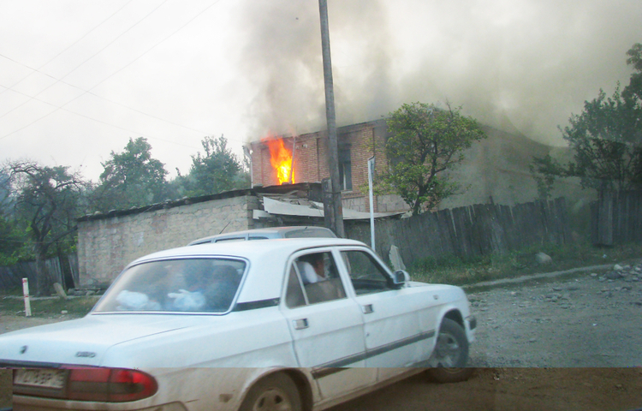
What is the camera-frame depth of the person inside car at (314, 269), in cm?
356.1
